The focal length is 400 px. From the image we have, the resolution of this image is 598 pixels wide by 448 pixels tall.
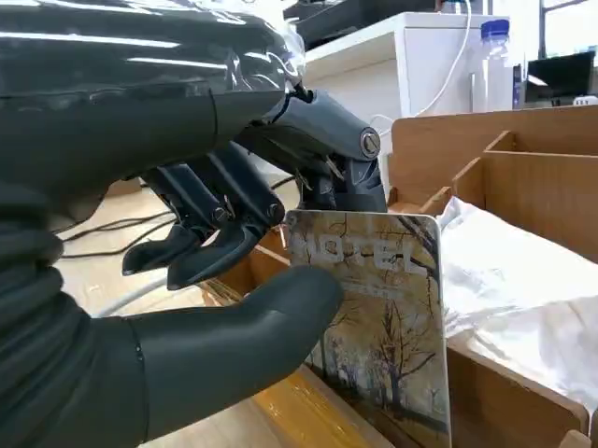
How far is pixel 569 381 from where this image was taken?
0.334ft

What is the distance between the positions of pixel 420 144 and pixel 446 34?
27.7cm

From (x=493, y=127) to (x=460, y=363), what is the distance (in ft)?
0.471

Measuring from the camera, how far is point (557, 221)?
0.524ft

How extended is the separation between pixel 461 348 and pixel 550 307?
0.103 feet

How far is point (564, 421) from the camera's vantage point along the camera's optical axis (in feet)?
0.274

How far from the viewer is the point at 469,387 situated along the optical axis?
106 millimetres

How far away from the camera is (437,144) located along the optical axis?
0.783 ft

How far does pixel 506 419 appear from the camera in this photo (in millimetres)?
98

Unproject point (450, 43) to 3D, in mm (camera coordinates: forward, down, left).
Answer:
(454, -213, -179)

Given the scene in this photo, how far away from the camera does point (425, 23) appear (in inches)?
17.23

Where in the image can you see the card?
(379, 327)

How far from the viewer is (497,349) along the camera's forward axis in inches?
4.40

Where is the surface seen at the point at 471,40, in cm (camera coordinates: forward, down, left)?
(46.2, -22.2, -20.8)

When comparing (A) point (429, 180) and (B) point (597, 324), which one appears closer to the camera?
(B) point (597, 324)

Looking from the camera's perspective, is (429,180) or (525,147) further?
(429,180)

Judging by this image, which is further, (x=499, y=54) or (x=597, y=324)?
(x=499, y=54)
